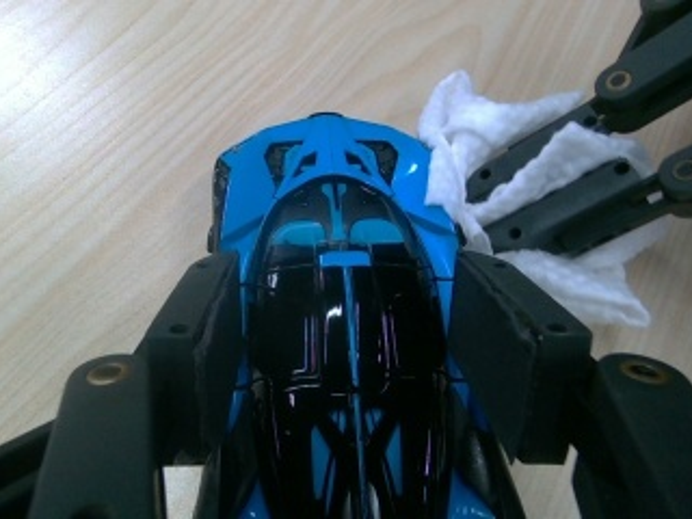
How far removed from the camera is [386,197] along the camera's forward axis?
130 millimetres

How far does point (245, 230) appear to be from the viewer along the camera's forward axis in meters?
0.112

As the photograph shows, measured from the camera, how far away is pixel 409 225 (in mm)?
125

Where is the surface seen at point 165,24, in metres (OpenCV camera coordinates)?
(-0.074, -0.096, 0.186)

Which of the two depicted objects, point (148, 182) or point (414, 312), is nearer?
point (414, 312)

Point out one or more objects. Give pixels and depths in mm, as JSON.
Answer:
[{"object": "blue toy car", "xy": [342, 284], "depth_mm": 102}]

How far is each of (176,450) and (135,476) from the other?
24 millimetres

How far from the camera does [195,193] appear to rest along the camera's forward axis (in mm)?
152

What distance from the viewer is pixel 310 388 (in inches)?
3.34

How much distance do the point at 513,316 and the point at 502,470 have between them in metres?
0.040

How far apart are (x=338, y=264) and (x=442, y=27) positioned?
0.459 feet

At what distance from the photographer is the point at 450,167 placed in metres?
0.132

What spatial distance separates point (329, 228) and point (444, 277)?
3.1 cm

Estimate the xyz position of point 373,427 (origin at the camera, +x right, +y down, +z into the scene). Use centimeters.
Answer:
(0.5, 3.0, 8.3)

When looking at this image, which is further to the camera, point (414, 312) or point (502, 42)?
point (502, 42)

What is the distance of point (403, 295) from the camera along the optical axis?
9.6 centimetres

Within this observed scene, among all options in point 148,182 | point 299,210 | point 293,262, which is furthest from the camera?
point 148,182

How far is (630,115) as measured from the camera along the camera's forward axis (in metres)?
0.128
